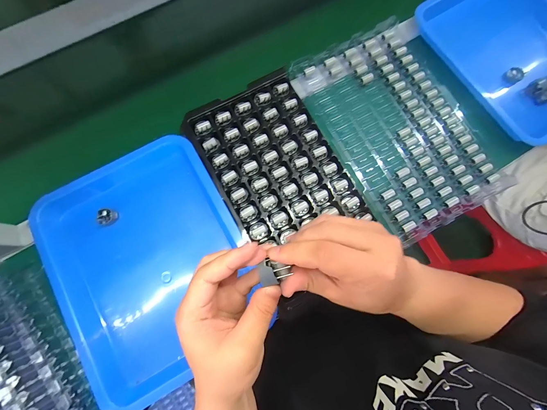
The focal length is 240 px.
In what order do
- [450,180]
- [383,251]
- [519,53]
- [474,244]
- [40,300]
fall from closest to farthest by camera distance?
[383,251], [40,300], [450,180], [519,53], [474,244]

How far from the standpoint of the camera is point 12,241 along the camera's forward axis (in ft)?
1.185

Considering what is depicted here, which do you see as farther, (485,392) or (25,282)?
(25,282)

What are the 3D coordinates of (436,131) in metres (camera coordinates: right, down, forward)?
(0.283, -0.127, 0.422)

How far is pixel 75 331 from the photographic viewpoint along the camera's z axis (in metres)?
0.334

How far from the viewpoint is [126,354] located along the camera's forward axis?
0.357 m

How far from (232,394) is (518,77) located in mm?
658

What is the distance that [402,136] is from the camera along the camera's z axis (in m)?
0.426

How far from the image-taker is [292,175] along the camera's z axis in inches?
15.40

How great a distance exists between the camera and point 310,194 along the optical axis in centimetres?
38.5

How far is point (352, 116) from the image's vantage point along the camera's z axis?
42.6cm

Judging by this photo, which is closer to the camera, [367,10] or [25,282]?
[25,282]

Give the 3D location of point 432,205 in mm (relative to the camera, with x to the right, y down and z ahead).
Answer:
(256, 0, 391)

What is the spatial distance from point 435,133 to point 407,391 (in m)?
0.387

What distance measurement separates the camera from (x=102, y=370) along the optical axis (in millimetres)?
331

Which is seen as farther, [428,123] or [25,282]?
[428,123]

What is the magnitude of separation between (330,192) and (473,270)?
87.1 centimetres

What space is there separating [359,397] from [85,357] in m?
0.352

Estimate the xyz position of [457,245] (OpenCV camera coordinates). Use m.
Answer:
(0.769, 0.171, 1.020)

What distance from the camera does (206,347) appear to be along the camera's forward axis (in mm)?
194

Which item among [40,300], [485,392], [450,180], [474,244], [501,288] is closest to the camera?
[485,392]

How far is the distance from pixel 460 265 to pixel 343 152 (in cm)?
85.5

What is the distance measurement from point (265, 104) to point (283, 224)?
209mm
